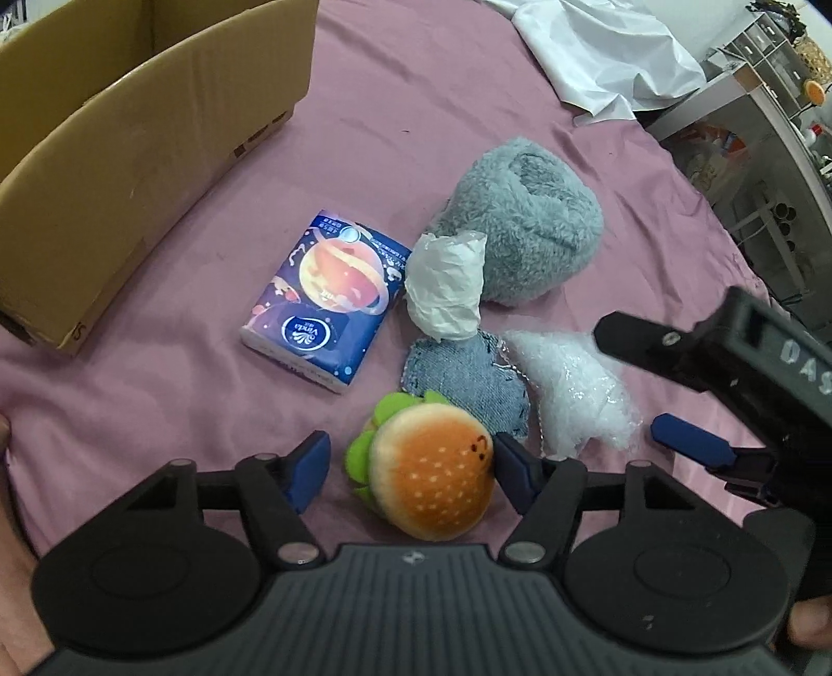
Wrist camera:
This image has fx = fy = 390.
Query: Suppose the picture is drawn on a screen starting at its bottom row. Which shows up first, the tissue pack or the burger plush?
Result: the burger plush
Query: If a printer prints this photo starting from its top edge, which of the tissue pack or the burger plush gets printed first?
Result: the tissue pack
